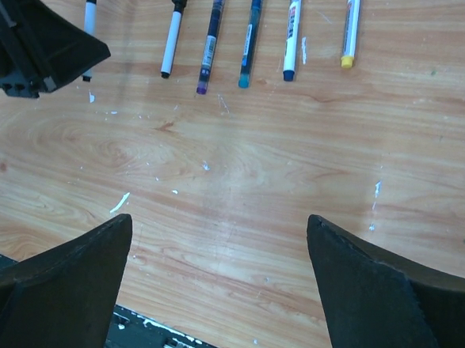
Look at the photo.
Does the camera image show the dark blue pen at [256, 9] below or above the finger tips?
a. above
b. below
a
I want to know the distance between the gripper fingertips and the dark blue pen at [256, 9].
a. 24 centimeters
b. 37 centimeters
a
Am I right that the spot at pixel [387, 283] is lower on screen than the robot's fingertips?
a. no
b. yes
b
